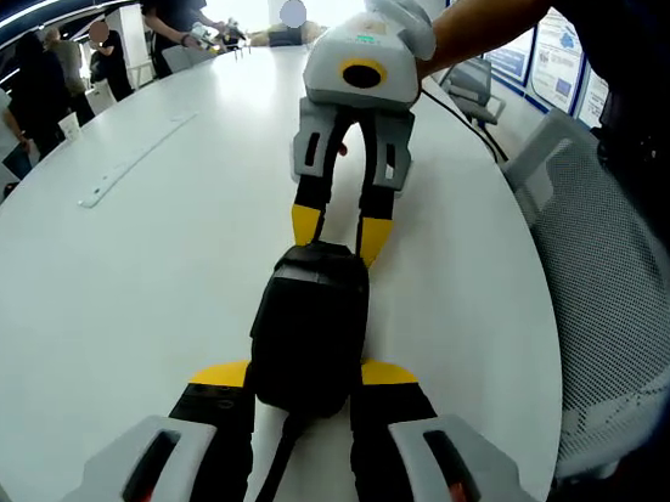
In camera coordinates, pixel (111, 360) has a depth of 13.4 centimeters.
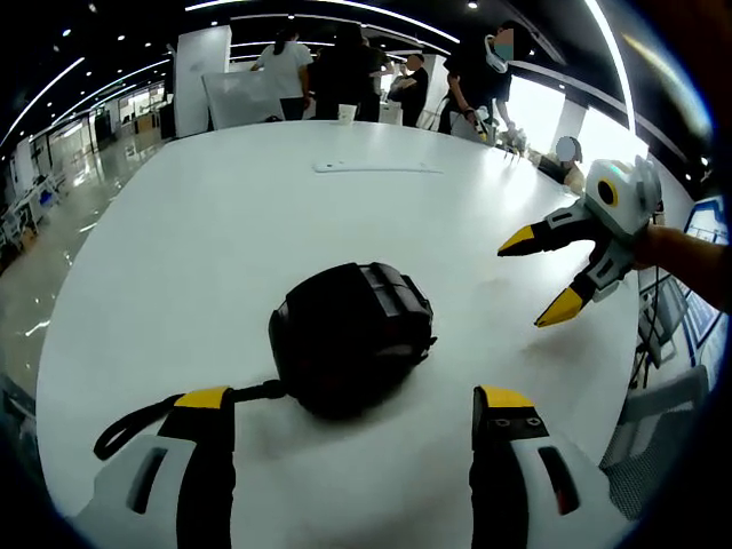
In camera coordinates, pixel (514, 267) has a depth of 28.7 centimeters.
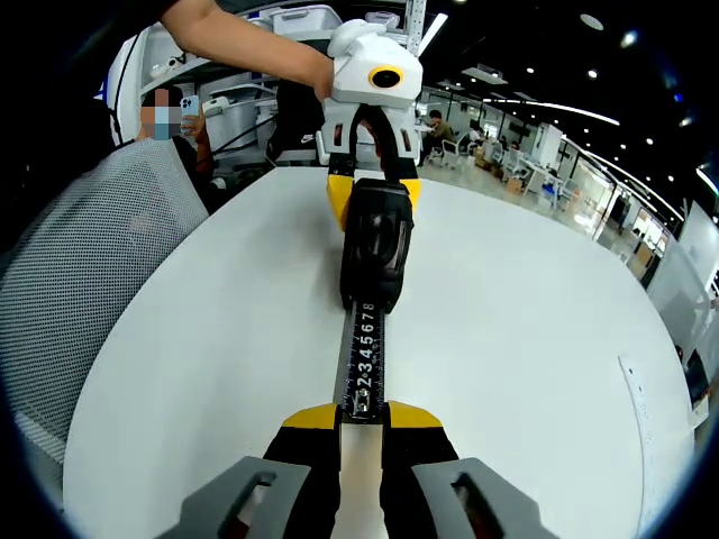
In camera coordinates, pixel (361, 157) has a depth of 91.0 centimeters.
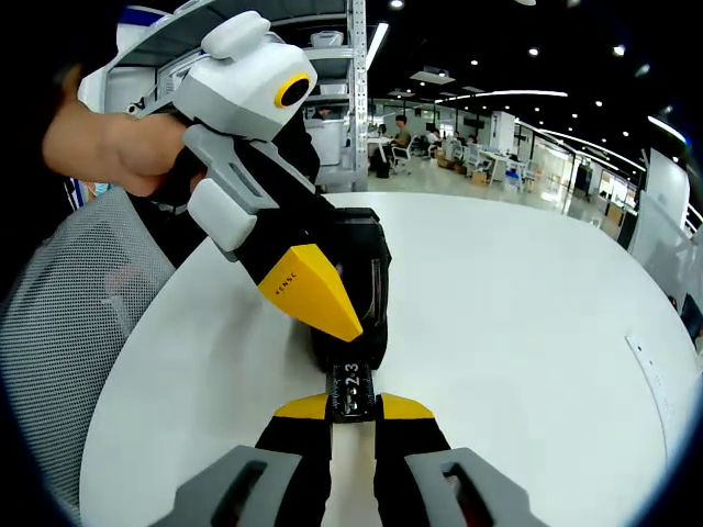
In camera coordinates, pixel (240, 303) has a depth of 20.5 centimeters.
